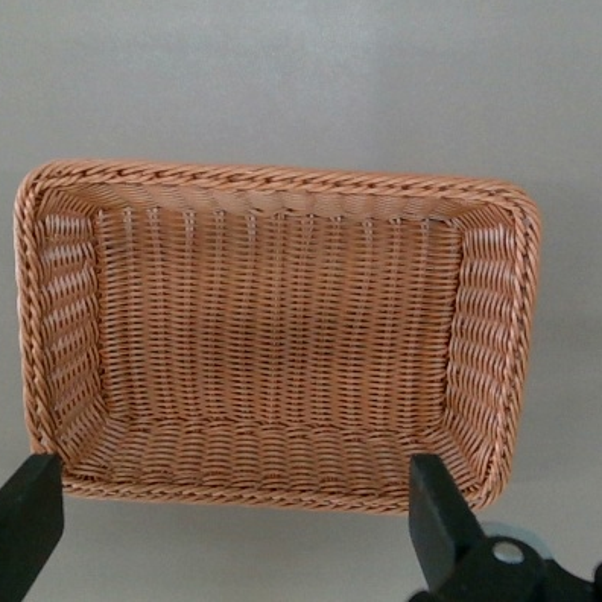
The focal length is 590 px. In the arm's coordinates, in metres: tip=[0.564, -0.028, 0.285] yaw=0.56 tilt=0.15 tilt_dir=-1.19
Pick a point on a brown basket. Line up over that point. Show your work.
Brown basket: at (250, 335)
Going straight down, the gripper lands at: (269, 237)
Offset right in the picture ~ -0.018 m
Offset up in the picture ~ -0.077 m
Picture right, in the arm's axes = (cos(yaw), sin(yaw)) = (cos(0.56), sin(0.56)) = (0.847, 0.531)
Picture up, in the arm's axes = (-sin(yaw), cos(yaw)) = (-0.531, 0.847)
Move = offset right * picture right + offset up * picture up = -0.018 * (0.847, 0.531) + (-0.077) * (-0.531, 0.847) = (0.026, -0.075) m
New position = tip + move = (0.564, -0.028) + (0.026, -0.075) = (0.590, -0.103) m
Distance to move = sqrt(0.026**2 + (-0.075)**2) = 0.079 m
Lined up before the move (within 0.02 m)? 0.079 >= 0.02, so no
